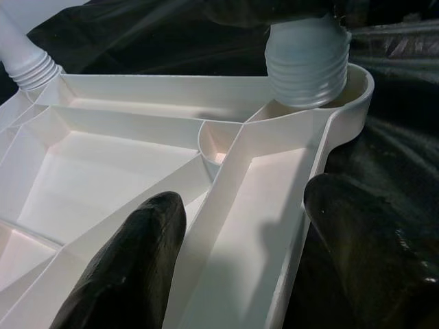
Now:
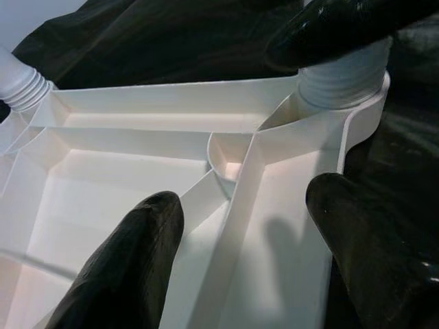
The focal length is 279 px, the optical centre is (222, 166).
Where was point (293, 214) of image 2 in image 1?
[273, 204]
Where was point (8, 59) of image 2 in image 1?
[21, 40]
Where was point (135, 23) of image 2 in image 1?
[146, 19]
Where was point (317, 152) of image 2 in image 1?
[302, 149]
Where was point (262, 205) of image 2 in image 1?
[244, 192]
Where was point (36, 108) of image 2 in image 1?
[42, 89]
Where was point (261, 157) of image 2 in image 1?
[248, 148]
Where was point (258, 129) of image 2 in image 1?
[247, 121]
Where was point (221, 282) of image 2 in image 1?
[196, 258]
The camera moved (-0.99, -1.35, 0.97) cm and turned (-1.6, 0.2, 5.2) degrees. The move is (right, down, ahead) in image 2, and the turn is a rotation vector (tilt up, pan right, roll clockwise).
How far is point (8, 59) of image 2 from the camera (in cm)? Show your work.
In image 1: (21, 40)
Lens distortion: small
With the camera's turn undone = (21, 40) rotated by (1.6, -0.2, -5.2) degrees = (6, 49)
Parallax in y = 49 − 59 = -10 px
Pixels from centre = 49 − 166 = -117 px
Depth = (focal length × move down − pixels from centre × move ahead) / parallax = (279 × (-1.35) − (-117) × 0.97) / (-10) = (-376.65 − (-113.49)) / (-10) = -263.16 / (-10) = 26.3 cm
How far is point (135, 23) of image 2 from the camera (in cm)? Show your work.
In image 1: (146, 19)
Lens distortion: small
With the camera's turn undone = (146, 19) rotated by (1.6, -0.2, -5.2) degrees = (130, 16)
Parallax in y = 16 − 23 = -7 px, too small to triangulate
Estimated depth ≈ 37.6 cm
